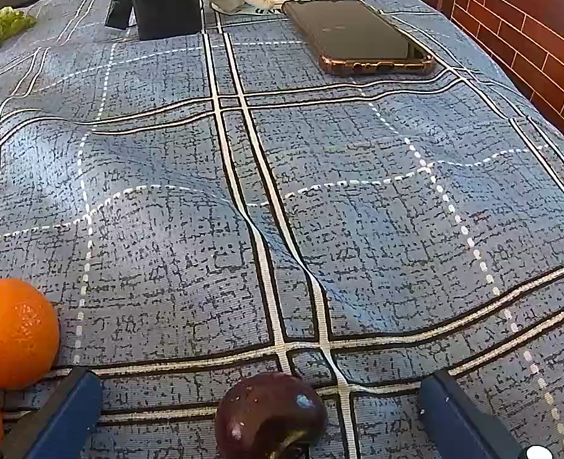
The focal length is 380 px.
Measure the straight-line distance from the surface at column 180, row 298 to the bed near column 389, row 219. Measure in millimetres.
That's roughly 82 mm.

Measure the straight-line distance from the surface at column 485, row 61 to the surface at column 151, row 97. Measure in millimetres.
That's roughly 252 mm.

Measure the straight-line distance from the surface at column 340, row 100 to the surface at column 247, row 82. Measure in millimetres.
That's roughly 57 mm.

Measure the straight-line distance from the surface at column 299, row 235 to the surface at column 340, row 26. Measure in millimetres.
That's roughly 200 mm.

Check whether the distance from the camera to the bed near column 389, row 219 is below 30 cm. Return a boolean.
True

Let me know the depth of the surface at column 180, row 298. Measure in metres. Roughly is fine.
Depth: 0.12 m.

